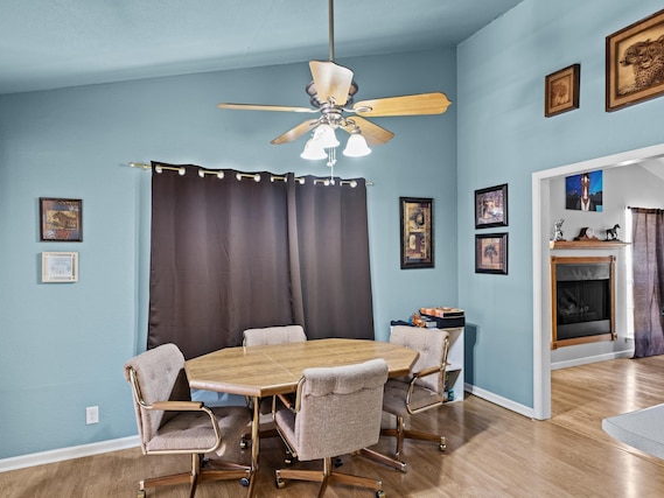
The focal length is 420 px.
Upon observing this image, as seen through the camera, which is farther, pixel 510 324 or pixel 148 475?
pixel 510 324

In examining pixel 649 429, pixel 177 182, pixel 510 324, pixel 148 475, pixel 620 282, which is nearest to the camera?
pixel 649 429

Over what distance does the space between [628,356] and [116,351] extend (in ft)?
19.9

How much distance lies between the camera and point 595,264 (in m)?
5.31

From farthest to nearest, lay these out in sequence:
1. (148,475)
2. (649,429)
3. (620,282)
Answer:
(620,282)
(148,475)
(649,429)

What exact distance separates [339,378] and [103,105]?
2540 mm

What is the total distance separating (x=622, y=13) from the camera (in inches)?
112

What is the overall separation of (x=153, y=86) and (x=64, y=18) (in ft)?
4.27

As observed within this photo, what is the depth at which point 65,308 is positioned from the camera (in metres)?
2.89

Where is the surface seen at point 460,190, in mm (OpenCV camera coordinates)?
(1336, -607, 4369)

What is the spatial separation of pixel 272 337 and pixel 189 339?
2.06ft

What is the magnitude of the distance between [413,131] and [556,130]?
131 centimetres

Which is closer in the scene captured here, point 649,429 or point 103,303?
point 649,429

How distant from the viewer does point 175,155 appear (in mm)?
3223

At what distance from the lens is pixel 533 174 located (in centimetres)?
351

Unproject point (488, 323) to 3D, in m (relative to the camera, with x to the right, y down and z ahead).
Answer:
(1.51, 0.72, 4.05)

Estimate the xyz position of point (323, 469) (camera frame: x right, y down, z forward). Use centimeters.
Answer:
(-5, 129, 245)

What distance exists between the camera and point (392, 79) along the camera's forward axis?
13.3 feet

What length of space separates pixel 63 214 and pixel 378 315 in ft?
8.92

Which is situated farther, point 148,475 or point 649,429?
point 148,475

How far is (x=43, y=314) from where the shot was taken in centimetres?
284

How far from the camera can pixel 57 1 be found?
67.8 inches

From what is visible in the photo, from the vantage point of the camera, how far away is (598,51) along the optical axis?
118 inches
